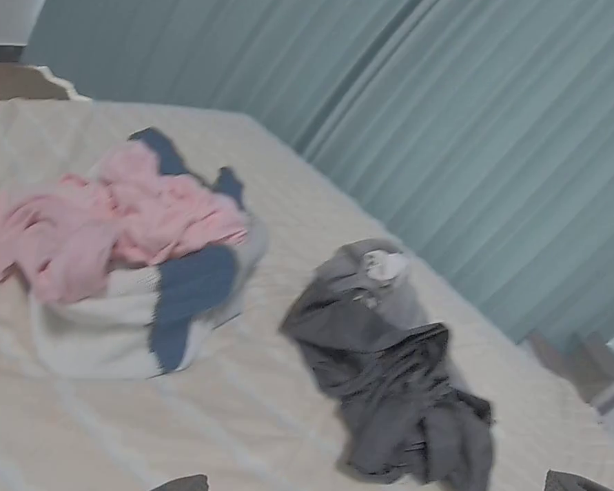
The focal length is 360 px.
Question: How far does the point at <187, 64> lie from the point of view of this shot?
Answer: 1434 mm

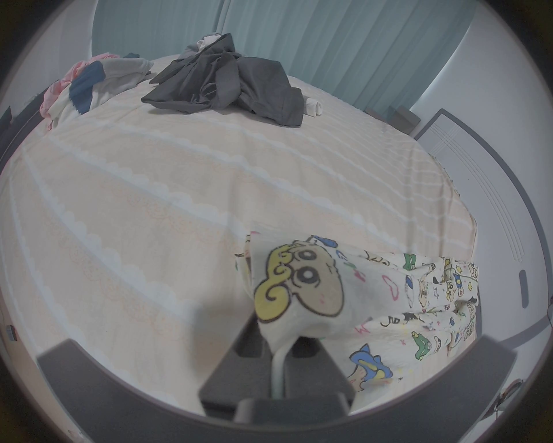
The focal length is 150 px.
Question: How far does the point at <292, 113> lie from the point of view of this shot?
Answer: 256 mm

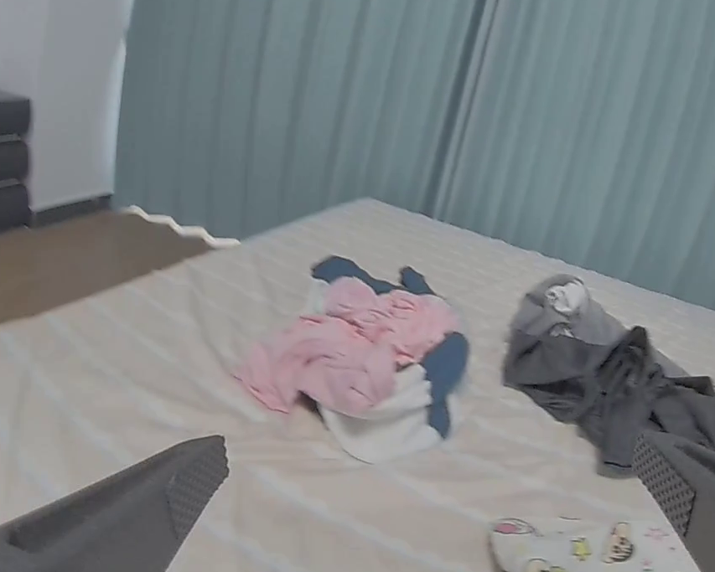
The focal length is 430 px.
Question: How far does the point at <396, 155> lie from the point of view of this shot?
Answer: 1605 mm

